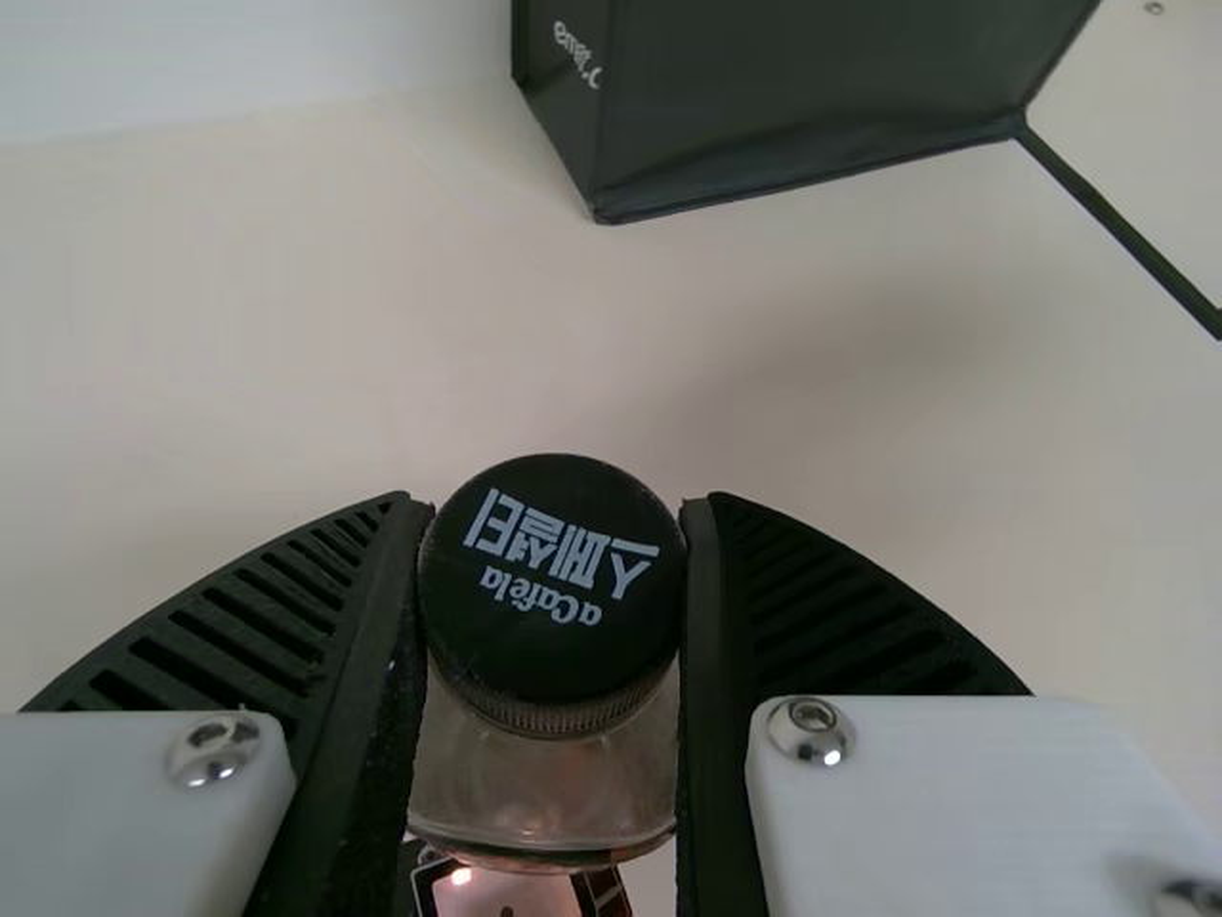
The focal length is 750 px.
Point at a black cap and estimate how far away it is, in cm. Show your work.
Position in the image: (548, 583)
Edge pixels: (551, 455), (551, 736)
Size in pixels = 736 - 455 = 281 px
True size ≈ 4.1 cm
Distance = focal length × true size / size in pixels = 750 × 4.1 / 281 = 10.9 cm
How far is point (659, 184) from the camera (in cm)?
37.7
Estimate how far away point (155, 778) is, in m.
0.064
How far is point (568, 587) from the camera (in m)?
0.105
